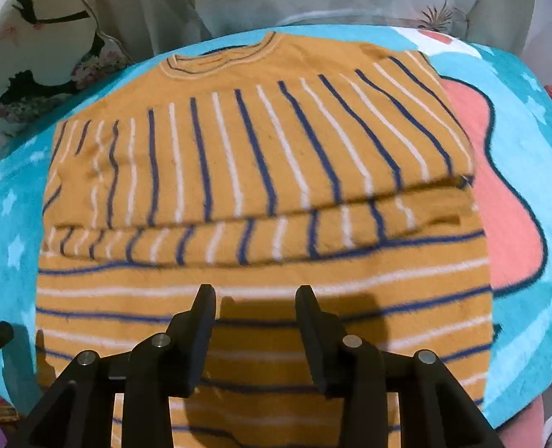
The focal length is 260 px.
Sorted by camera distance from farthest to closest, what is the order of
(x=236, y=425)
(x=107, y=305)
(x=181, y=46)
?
(x=181, y=46)
(x=107, y=305)
(x=236, y=425)

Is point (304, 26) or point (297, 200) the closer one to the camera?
point (297, 200)

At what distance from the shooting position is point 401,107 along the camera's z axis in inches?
6.85

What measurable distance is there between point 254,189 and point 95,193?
5.44 inches

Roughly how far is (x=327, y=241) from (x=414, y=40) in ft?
1.081

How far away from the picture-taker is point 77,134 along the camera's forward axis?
0.660 ft

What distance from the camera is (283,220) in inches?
6.20

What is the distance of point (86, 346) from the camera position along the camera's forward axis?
5.45 inches

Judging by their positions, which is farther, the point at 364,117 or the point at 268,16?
the point at 268,16

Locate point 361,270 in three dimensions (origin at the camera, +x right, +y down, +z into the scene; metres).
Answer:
(0.053, 0.028, 0.150)

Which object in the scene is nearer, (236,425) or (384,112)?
(236,425)

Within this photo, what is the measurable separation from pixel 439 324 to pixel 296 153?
15.1 centimetres

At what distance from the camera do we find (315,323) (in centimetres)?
8.8

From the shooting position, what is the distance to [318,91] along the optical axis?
0.659 feet

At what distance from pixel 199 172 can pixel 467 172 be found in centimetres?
19.5

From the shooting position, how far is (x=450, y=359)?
0.397ft

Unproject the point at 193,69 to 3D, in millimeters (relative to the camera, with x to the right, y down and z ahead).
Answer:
(-89, -176, 240)

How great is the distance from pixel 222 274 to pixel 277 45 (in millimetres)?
241

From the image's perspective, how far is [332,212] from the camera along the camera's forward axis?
0.155m

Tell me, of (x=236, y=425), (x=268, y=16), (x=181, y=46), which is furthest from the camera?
(x=181, y=46)

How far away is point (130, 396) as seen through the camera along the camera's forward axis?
0.048 m

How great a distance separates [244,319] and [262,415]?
0.061m

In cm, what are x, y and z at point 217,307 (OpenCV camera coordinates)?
(-3.5, 5.1, 14.7)
